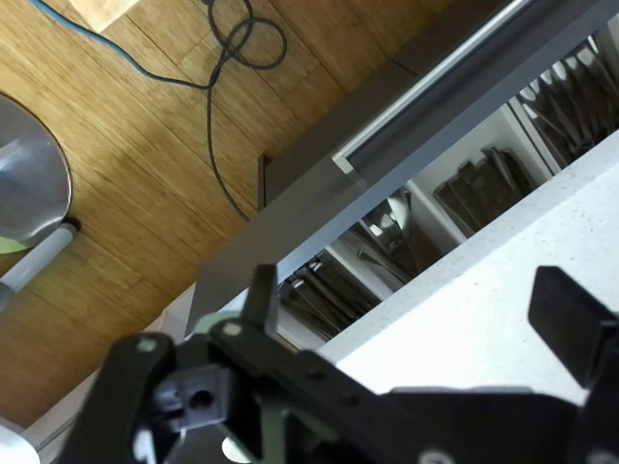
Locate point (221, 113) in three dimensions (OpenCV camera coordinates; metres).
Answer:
(-0.231, -0.313, 1.248)

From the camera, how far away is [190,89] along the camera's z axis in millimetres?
1217

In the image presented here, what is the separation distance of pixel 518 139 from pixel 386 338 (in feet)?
0.802

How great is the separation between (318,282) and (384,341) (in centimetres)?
14.9

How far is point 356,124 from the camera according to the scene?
1002mm

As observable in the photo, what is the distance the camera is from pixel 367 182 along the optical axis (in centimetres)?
44.8

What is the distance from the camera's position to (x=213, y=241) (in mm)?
1422

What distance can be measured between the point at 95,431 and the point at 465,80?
441mm

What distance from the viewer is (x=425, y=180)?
20.12 inches

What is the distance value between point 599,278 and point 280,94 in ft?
3.124

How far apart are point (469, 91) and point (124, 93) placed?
102.6 cm

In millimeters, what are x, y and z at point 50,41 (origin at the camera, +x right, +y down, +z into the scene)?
(-623, -459, 1149)

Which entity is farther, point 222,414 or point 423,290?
point 423,290

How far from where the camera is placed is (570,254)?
1.408ft

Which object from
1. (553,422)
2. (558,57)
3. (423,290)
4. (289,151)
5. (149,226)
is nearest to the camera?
(553,422)

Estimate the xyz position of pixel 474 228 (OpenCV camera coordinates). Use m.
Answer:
(0.187, -0.004, 0.536)

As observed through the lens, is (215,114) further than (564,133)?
Yes

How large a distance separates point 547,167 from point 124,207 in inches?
45.61

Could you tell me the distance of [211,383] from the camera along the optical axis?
4.47 inches

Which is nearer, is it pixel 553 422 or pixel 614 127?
pixel 553 422

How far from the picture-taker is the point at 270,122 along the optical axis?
126.6 centimetres

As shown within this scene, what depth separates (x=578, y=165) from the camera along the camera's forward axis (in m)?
0.421

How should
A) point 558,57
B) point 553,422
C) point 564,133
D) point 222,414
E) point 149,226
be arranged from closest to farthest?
1. point 553,422
2. point 222,414
3. point 558,57
4. point 564,133
5. point 149,226
